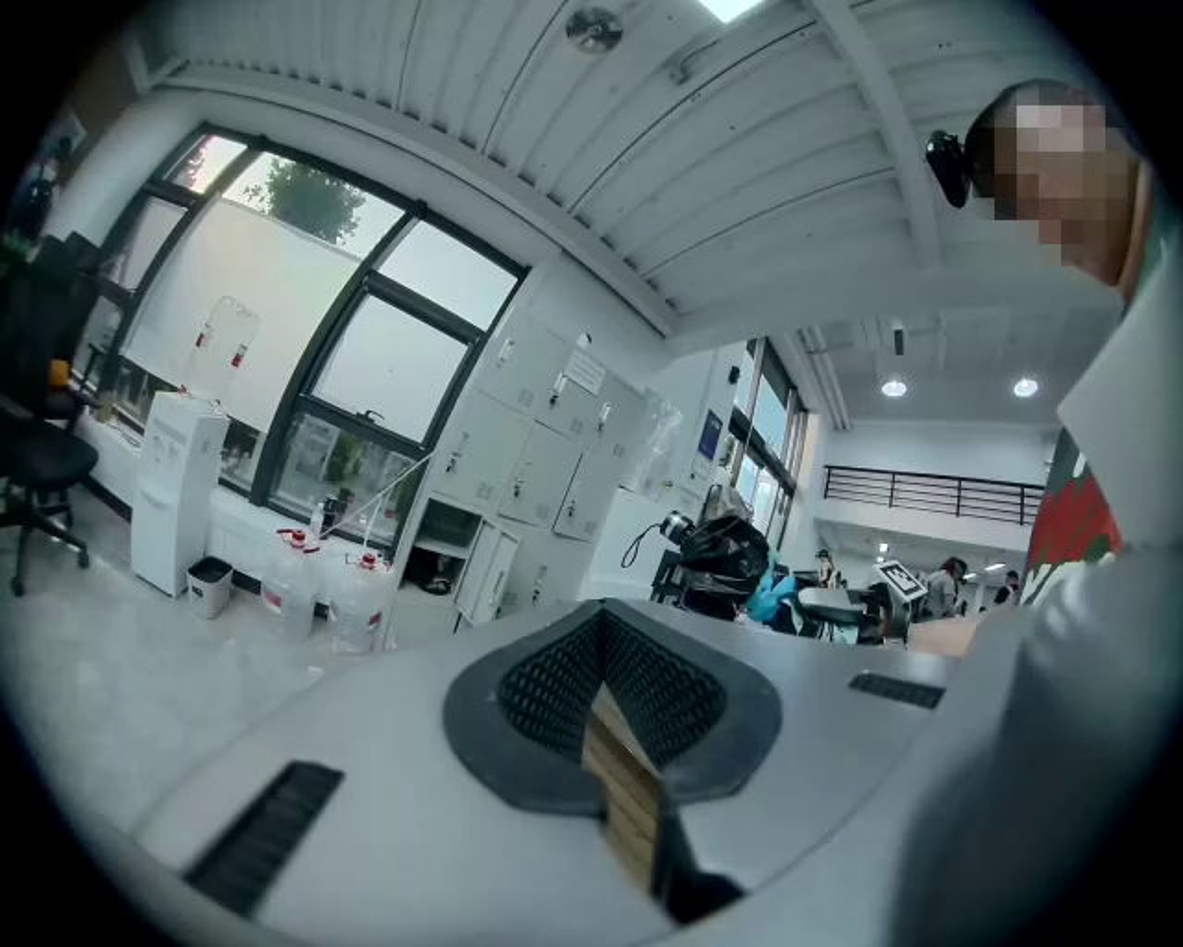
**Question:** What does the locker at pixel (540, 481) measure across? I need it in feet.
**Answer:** 0.9 ft

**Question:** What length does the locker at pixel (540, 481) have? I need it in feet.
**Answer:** 1.5 ft

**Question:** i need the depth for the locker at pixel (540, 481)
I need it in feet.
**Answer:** 4.3 ft

